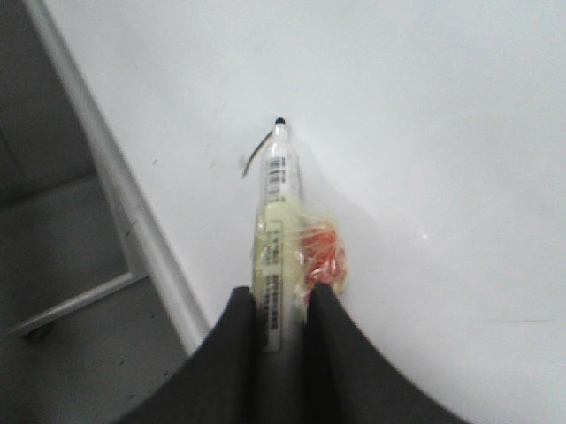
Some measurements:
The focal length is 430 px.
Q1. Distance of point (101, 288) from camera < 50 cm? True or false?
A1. False.

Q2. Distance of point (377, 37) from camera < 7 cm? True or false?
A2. False.

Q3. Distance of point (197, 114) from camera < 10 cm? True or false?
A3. False.

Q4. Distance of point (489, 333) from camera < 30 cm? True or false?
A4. True.

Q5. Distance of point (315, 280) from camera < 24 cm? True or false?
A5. True.

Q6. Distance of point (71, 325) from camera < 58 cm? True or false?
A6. False.

